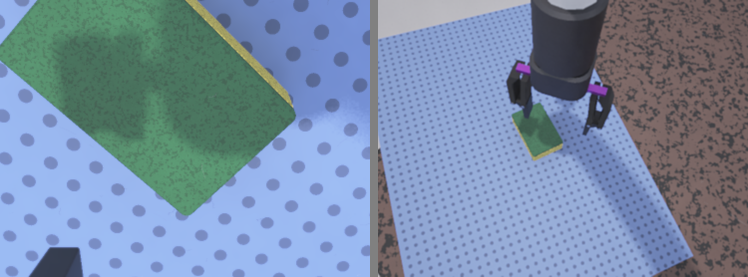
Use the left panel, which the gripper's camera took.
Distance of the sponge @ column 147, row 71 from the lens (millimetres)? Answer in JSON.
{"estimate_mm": 194}

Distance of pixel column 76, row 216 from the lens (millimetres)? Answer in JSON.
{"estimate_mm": 253}

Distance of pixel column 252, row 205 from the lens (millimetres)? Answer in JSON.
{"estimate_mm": 244}

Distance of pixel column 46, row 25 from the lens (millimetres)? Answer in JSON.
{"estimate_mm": 191}

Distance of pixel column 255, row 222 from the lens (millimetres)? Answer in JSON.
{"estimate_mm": 247}

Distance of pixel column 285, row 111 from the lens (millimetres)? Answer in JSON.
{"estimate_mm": 195}

